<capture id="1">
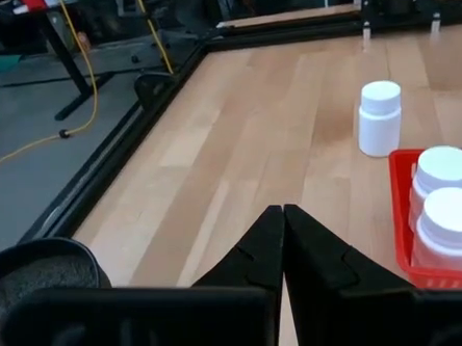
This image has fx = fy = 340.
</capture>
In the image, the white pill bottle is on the right.
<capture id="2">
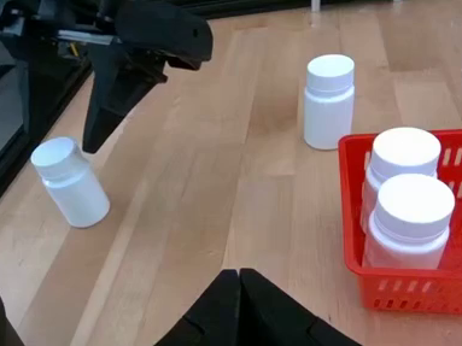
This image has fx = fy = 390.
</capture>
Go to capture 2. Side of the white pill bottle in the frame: left.
